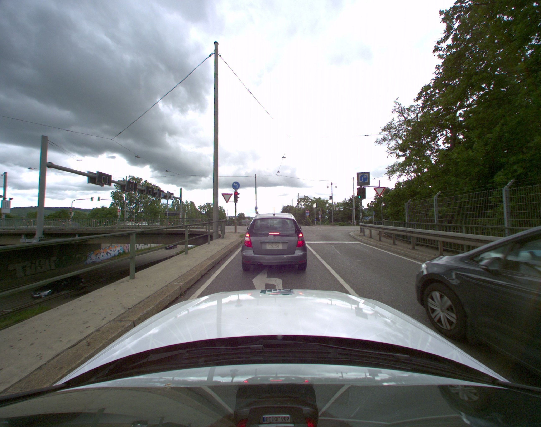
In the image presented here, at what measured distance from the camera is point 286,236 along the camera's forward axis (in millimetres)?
5198

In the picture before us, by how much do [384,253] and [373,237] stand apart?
4717 mm

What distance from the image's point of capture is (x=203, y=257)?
6.31 meters

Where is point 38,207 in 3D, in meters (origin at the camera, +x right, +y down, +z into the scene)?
(-19.24, -0.43, 16.55)

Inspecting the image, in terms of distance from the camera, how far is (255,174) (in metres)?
47.0

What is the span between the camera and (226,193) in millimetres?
15290

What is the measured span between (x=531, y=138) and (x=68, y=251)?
167ft

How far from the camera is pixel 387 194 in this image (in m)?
17.0

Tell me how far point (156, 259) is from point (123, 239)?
2513 cm

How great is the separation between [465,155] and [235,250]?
35.6 feet

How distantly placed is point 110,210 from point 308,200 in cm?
6291

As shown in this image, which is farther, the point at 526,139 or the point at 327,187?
the point at 327,187

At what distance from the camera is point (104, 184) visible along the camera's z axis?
22.3 meters

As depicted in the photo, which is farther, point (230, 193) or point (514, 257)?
point (230, 193)

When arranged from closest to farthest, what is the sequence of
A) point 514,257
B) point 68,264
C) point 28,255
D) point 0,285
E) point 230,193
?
point 514,257 → point 230,193 → point 0,285 → point 28,255 → point 68,264

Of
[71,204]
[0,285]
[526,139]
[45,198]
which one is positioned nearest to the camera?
[526,139]

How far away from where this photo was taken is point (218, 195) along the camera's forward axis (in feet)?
39.1

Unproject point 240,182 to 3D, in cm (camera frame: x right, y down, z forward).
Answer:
(-255, -221, 1549)

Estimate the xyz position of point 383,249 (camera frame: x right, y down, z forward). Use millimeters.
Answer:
(4667, 1573, 8641)

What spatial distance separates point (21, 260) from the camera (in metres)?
27.0

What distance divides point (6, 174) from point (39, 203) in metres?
39.9

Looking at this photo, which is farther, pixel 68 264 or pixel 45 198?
pixel 68 264

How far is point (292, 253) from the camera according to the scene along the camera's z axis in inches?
200
